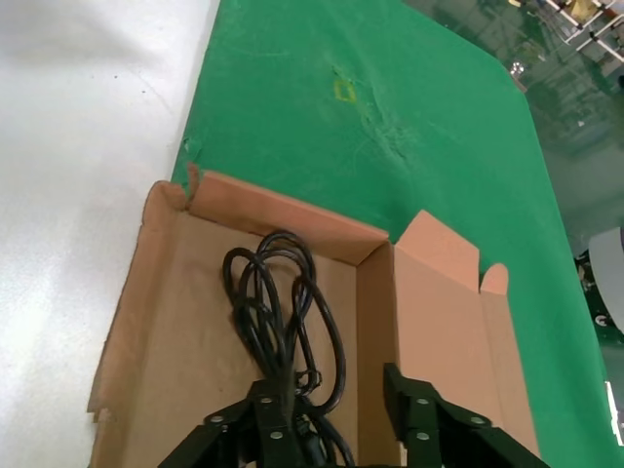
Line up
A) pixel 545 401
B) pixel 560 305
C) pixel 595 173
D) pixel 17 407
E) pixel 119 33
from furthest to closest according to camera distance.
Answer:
pixel 595 173 → pixel 560 305 → pixel 545 401 → pixel 119 33 → pixel 17 407

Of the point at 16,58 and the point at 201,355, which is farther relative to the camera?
the point at 16,58

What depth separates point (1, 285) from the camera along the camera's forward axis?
0.817ft

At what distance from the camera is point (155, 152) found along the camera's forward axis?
1.115 ft

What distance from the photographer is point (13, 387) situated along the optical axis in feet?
0.759

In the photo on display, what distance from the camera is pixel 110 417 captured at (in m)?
0.210

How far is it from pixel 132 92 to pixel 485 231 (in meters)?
0.450

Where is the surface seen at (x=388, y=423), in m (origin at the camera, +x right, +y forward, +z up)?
(0.057, 0.293, -0.144)

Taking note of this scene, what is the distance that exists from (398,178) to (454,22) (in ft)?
10.904

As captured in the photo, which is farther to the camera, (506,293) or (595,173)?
(595,173)

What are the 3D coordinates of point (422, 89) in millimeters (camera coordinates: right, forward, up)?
(167, 584, 226)

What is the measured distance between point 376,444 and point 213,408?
5.13 inches

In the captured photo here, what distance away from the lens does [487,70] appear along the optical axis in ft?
2.372

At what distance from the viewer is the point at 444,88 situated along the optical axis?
24.29 inches

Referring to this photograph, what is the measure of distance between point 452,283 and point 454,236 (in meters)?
0.051

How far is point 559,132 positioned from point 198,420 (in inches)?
131.72

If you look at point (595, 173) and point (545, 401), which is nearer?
point (545, 401)

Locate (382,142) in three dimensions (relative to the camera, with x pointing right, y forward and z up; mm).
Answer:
(87, 482, 118)

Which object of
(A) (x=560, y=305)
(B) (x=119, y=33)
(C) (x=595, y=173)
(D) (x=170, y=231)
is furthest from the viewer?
(C) (x=595, y=173)

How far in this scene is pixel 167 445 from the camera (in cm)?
24.9

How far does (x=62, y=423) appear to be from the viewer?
235 mm

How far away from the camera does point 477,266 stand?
1.481 ft

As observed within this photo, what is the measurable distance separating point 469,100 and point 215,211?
1.688ft
